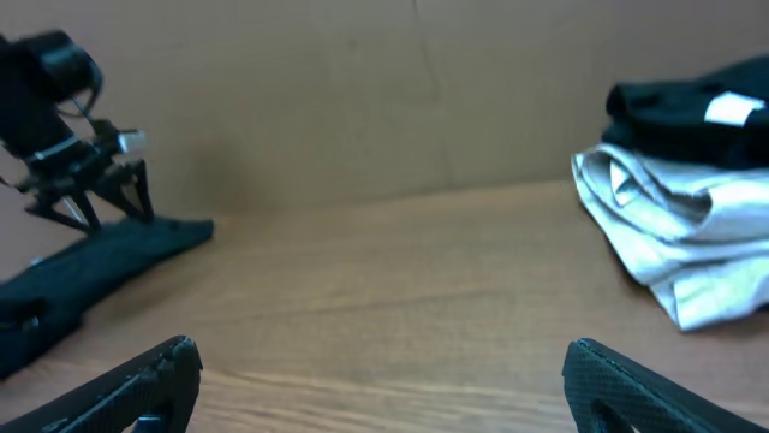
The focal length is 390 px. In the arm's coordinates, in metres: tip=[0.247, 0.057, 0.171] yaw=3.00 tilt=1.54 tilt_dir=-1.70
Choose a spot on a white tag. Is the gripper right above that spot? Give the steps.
White tag: at (729, 108)
Where the gripper would land: below the picture
Offset right in the picture: about 0.262 m
Offset up in the picture: about 0.234 m
Picture right, in the arm's axes = (cos(yaw), sin(yaw)) = (cos(3.00), sin(3.00)) = (-0.990, 0.141)
Picture up, in the arm's axes = (-sin(yaw), cos(yaw)) = (-0.141, -0.990)
Move = offset right * picture right + offset up * picture up = 0.262 * (-0.990, 0.141) + 0.234 * (-0.141, -0.990) = (-0.292, -0.195) m
Target = tip + move = (0.247, 0.057) + (-0.292, -0.195) = (-0.045, -0.138) m
Length of the move = sqrt((-0.292)^2 + (-0.195)^2) = 0.351 m
Lined up (within 0.02 m)? 0.351 >= 0.02, so no
